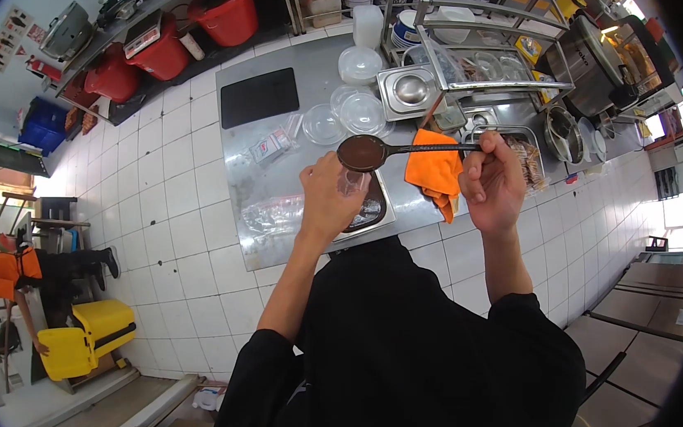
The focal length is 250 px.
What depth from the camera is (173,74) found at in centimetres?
147.3

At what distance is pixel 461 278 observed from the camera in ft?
4.94

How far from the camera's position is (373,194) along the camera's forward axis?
23.18 inches

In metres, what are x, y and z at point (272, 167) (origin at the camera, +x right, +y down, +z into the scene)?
(-0.195, -0.131, 0.695)

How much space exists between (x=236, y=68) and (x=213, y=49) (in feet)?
4.08

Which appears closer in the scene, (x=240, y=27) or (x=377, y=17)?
(x=377, y=17)

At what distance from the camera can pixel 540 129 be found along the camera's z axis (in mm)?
726

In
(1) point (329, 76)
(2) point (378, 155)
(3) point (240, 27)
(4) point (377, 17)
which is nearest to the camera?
(2) point (378, 155)

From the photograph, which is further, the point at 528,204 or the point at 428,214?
the point at 528,204

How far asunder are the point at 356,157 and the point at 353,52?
0.62 metres

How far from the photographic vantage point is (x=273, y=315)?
38.9 centimetres

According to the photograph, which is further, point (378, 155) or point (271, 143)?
point (271, 143)

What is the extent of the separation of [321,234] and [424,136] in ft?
1.55

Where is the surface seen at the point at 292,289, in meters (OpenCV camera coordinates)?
(-0.075, 0.118, 0.374)

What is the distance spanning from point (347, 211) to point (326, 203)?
3.2 centimetres

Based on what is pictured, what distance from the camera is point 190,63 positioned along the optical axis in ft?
4.91

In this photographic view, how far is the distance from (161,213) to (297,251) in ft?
5.81

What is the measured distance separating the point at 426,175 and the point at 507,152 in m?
0.44

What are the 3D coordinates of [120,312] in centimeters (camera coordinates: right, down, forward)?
(-186.8, 85.6, 139.7)

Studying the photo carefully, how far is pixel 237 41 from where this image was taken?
1419 mm

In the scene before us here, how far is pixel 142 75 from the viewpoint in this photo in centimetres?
133.9

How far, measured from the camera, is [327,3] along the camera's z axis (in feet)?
4.55

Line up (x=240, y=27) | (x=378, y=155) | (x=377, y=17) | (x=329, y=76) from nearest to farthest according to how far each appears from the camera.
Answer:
1. (x=378, y=155)
2. (x=377, y=17)
3. (x=329, y=76)
4. (x=240, y=27)
